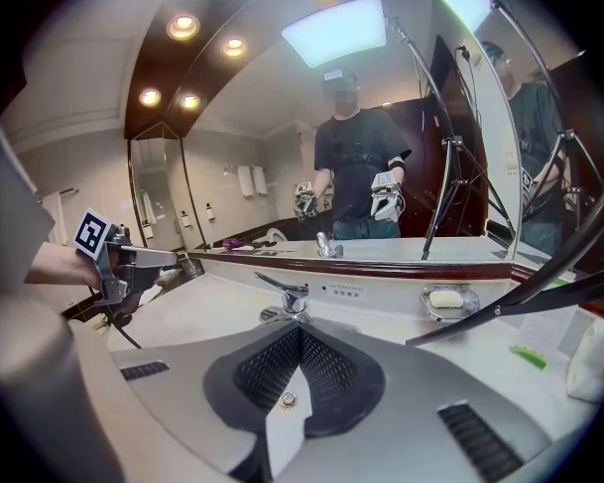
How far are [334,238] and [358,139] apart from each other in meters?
0.597

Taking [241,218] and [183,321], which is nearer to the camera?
[183,321]

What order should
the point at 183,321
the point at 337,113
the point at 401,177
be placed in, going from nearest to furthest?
the point at 183,321, the point at 401,177, the point at 337,113

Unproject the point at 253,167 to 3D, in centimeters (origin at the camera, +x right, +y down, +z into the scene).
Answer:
(-61.1, -94.1, 174.0)

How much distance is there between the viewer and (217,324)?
1.229ft

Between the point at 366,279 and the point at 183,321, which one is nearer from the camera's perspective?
the point at 366,279

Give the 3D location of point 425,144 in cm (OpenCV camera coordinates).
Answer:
(93.2, -74.1, 82.6)

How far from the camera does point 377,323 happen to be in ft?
0.919

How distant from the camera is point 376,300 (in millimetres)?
302

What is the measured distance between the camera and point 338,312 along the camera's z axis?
1.122ft

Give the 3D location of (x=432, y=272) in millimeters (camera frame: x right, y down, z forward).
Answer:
(246, 56, 226)

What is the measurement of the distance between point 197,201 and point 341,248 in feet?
4.750

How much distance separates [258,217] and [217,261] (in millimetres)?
1308

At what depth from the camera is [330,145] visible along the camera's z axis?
766mm

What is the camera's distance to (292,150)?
1.786 meters

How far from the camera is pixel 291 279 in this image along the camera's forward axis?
1.390ft

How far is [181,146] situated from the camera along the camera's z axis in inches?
42.38

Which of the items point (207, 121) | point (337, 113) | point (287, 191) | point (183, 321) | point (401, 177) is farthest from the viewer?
point (287, 191)

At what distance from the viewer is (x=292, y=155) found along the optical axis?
1.804 meters

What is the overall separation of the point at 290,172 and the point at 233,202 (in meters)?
0.835

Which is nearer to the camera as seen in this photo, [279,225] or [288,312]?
[288,312]

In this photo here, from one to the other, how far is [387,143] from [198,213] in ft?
5.279

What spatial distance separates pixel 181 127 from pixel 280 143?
4.018 ft
